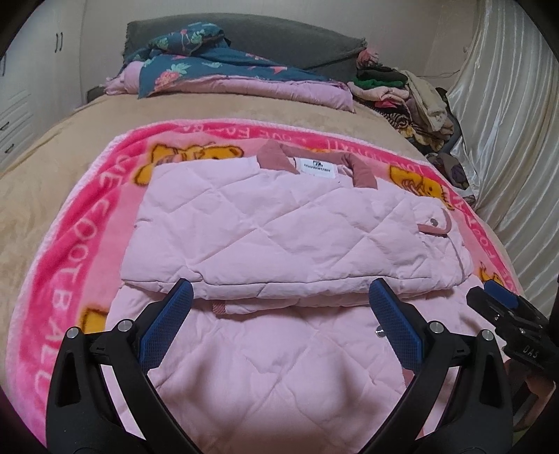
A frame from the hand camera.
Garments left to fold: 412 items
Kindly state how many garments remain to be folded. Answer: 412 items
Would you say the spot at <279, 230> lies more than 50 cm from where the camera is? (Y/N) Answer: N
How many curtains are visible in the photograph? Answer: One curtain is visible, on the right side of the photograph.
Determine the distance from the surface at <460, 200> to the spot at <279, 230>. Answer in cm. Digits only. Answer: 67.2
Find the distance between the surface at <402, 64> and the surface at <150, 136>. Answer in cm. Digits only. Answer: 248.5
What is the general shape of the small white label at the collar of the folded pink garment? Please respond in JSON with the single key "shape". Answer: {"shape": "rectangular"}
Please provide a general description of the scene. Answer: The scene shows a bedroom in which pale pink garments have been laid out on a patterned pink cloth on a bed. Behind them are a grey headboard, a dark floral textile and a pile of assorted folded fabrics. Black gripper parts are visible along the lower portion of the image.
